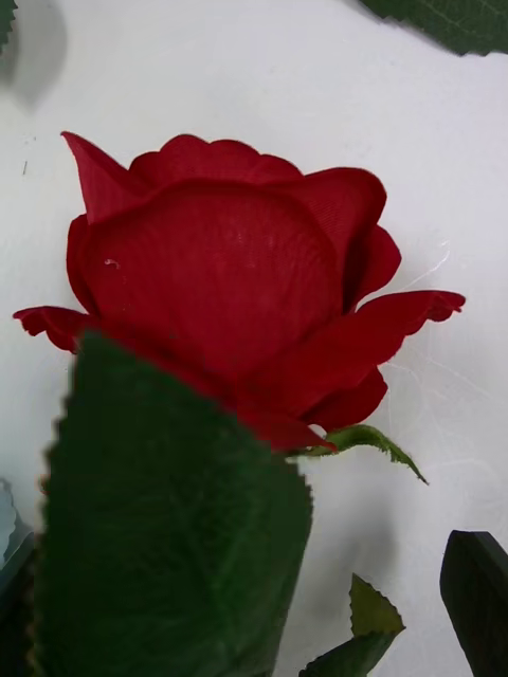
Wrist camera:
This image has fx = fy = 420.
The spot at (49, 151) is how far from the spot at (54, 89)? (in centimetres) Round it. I get 2 centimetres.
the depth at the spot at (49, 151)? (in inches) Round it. Roughly 5 inches.
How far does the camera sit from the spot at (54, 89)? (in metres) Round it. I'd say 0.14 metres.
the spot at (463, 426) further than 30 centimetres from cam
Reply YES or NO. NO.
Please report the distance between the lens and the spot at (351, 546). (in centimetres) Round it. It's about 13 centimetres away.
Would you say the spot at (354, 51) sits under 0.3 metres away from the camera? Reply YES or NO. YES.
